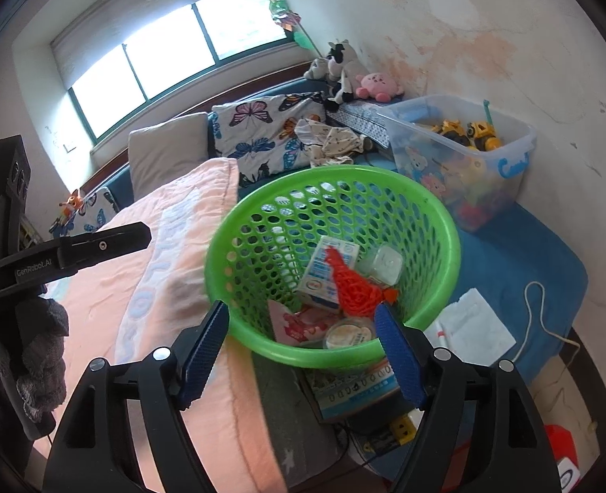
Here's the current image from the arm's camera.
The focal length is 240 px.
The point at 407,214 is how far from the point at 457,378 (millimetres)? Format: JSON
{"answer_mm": 268}

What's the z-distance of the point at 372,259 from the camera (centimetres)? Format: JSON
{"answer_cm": 34.9}

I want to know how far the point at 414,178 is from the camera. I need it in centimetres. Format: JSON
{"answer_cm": 68.5}

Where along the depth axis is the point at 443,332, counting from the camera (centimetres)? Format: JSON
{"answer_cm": 40.3}

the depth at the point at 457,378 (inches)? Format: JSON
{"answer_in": 2.3}

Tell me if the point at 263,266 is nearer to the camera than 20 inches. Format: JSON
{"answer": true}

